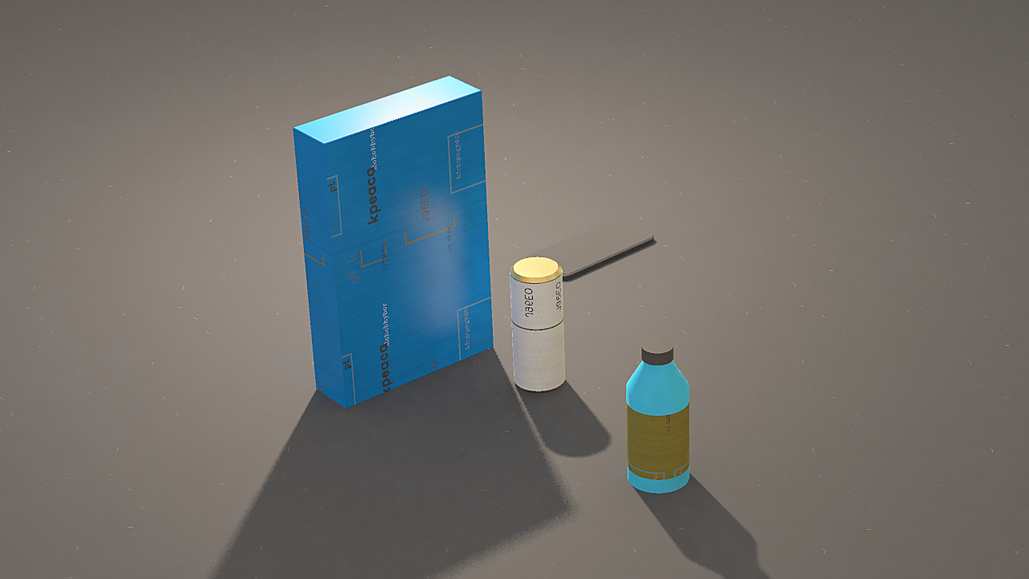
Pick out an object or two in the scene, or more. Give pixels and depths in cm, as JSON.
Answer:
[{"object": "box", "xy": [395, 238], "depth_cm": 223.1}, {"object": "phone", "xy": [595, 247], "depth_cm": 255.4}]

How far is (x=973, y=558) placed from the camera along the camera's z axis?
1.998m

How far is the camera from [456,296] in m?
2.311

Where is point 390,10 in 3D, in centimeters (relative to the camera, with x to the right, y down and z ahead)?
(-18.3, -41.2, 328.1)

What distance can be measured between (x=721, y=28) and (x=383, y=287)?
3.554 ft

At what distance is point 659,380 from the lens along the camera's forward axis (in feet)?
6.774

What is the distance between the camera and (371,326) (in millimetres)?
2251

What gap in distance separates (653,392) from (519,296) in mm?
227

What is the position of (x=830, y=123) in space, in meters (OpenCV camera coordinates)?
(0.406, -0.214, 2.860)

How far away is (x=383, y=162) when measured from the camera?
218.6 cm

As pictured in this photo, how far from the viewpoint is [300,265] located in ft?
8.391

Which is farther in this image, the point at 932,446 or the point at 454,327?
the point at 454,327

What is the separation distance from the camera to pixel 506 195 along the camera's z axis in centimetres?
270.3

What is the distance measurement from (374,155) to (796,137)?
0.821 metres

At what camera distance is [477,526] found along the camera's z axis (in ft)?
6.799

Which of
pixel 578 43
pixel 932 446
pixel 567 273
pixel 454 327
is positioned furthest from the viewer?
pixel 578 43

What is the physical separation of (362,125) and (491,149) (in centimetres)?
66.8

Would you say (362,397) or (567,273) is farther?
(567,273)
